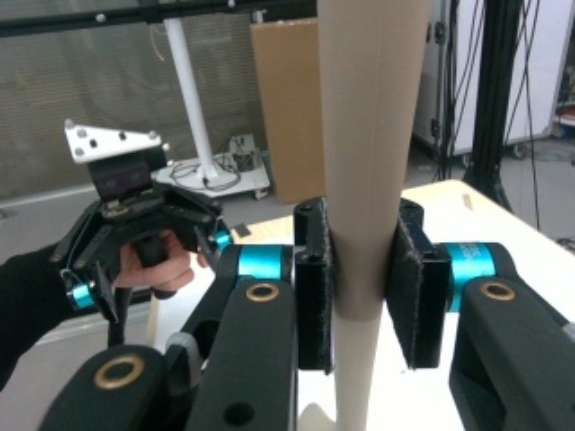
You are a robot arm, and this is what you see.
> Which object, pixel (216, 173) or pixel (257, 144), has more distance to the camera?
A) pixel (216, 173) B) pixel (257, 144)
B) pixel (257, 144)
> Kindly provide the distance between pixel (513, 56) and pixel (31, 187).
A) 2.92m B) 0.77m C) 1.50m
A) 2.92m
> Next: pixel (4, 108) or pixel (198, 324), which is closer to the camera?
A) pixel (4, 108) B) pixel (198, 324)
B) pixel (198, 324)
> What's the camera's distance to pixel (31, 187)?
A) 2.75m B) 1.92m C) 3.95m
A) 2.75m
